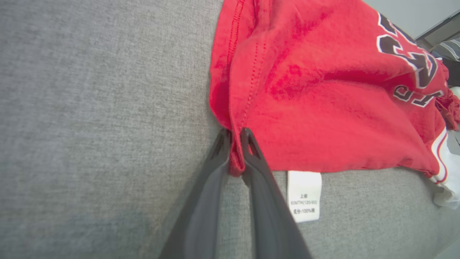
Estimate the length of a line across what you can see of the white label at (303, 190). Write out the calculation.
Actual size ≈ 3.2 cm
Opposite edges: (303, 221), (304, 171)
Size in pixels = √((304 − 303)² + (221 − 171)²) = 50 px
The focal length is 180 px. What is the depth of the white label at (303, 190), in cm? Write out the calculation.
Depth = focal length × actual size / size in pixels = 180 × 3.2 / 50 = 11.5 cm
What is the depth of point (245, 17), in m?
0.138
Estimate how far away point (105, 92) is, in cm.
8.3
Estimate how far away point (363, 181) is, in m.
0.146
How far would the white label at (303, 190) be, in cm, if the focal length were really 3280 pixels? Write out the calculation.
Depth = focal length × actual size / size in pixels = 3280 × 3.2 / 50 = 209.9 cm
